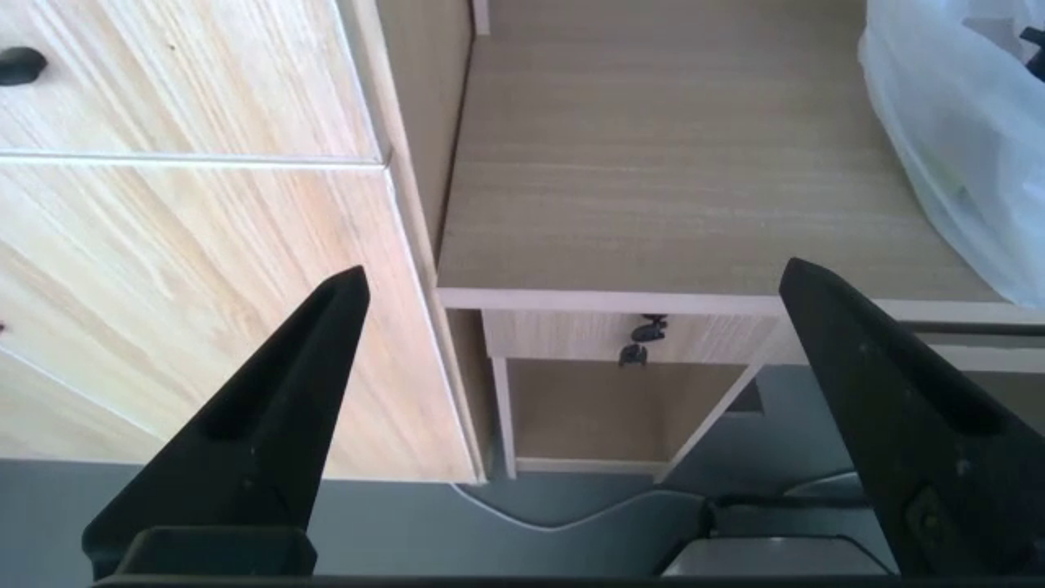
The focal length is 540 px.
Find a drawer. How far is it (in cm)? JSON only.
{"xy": [180, 75], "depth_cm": 26.8}
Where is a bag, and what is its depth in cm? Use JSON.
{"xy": [944, 54], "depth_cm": 40.0}
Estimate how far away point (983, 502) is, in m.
0.073
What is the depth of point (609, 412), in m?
0.984
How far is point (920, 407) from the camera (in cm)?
8.6
